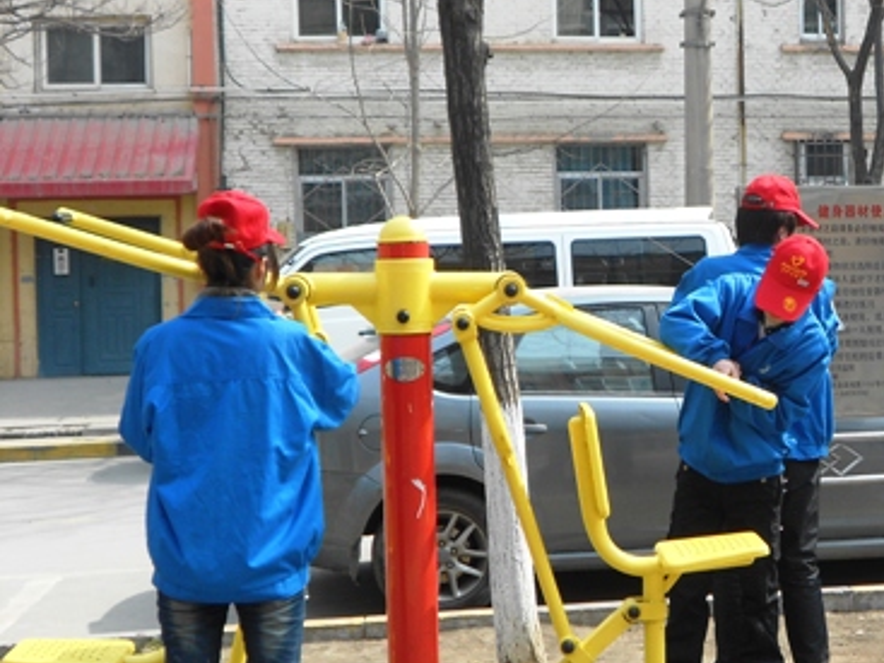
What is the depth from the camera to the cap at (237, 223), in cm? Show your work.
Edge pixels: (198, 205), (285, 243)
Real size across the view ~ 23.4 cm
Apparent size = sqrt((285 - 198)**2 + (243 - 205)**2) = 95 px
Focal length ~ 1610 px
Depth = focal length * real size / apparent size = 1610 * 23.4 / 95 = 396.6 cm
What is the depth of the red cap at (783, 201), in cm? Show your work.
Edge pixels: (739, 202), (818, 223)
Real size across the view ~ 26.6 cm
Apparent size = sqrt((818 - 739)**2 + (223 - 202)**2) = 82 px
Depth = focal length * real size / apparent size = 1610 * 26.6 / 82 = 522.3 cm
